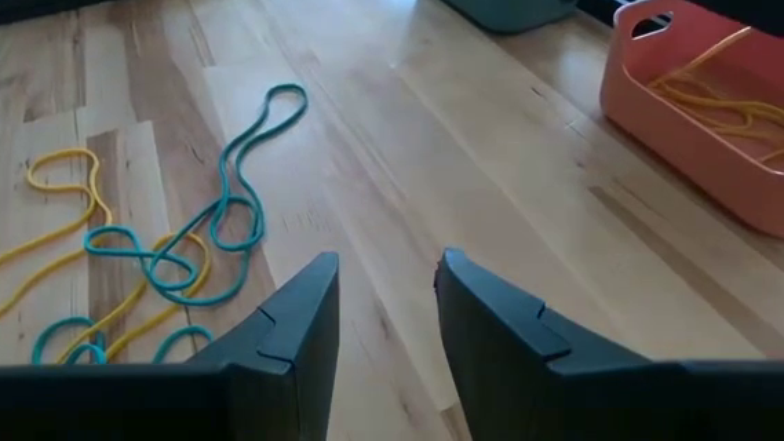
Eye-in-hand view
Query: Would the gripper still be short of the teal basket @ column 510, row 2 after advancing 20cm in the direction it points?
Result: yes
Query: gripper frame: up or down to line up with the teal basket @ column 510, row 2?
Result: up
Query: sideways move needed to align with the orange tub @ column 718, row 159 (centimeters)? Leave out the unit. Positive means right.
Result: 17.1
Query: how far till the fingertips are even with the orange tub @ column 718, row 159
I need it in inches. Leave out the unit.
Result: 4.6
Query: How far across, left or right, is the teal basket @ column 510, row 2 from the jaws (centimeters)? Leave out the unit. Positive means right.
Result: 10.8
